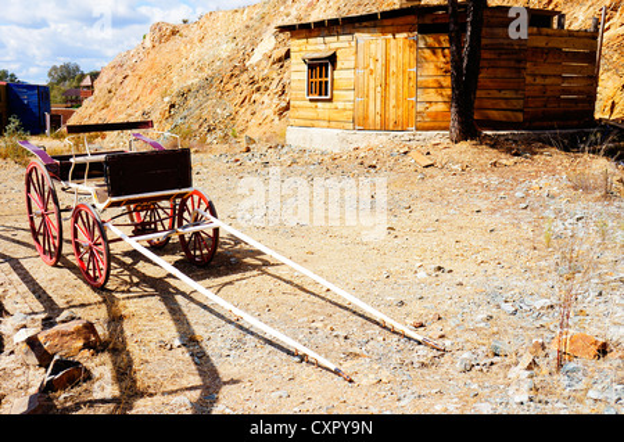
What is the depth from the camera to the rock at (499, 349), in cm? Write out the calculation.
Edges: (490, 348), (509, 348)
Real size across the view: about 16.2 cm
Size in the image = 509 - 490 = 19 px
Focal length: about 530 px
Depth = focal length * real size / size in the image = 530 * 16.2 / 19 = 451.9 cm
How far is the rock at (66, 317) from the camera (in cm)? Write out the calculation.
Edges: (56, 322), (77, 315)
Real size across the view: about 21.8 cm
Size in the image = sqrt((77 - 56)^2 + (322 - 315)^2) = 22 px
Depth = focal length * real size / size in the image = 530 * 21.8 / 22 = 525.2 cm
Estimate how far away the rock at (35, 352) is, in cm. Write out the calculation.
Edges: (25, 339), (47, 366)
Real size across the view: about 28.4 cm
Size in the image = sqrt((47 - 25)^2 + (366 - 339)^2) = 35 px
Depth = focal length * real size / size in the image = 530 * 28.4 / 35 = 430.1 cm
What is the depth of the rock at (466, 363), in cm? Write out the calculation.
Edges: (466, 352), (466, 372)
Real size across the view: about 16.5 cm
Size in the image = 372 - 352 = 20 px
Depth = focal length * real size / size in the image = 530 * 16.5 / 20 = 437.2 cm
